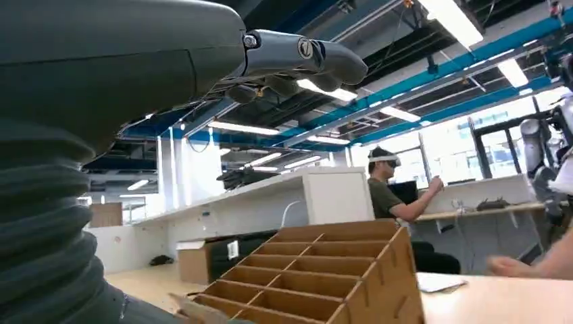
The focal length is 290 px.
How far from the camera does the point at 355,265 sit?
0.826ft

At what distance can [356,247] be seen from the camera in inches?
11.06

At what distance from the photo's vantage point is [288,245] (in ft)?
1.139

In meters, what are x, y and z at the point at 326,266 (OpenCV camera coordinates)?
(0.039, 0.096, 0.275)

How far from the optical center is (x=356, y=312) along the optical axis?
0.207 m

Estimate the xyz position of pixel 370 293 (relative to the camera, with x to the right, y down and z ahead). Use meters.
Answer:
(0.065, 0.099, 0.222)

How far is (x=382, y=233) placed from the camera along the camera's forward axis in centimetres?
28.3

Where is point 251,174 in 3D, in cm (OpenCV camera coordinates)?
(-10.4, 3.2, 88.4)

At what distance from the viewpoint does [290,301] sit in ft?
0.803

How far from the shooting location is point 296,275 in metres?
0.272

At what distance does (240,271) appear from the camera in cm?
34.2

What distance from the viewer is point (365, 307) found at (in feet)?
0.708
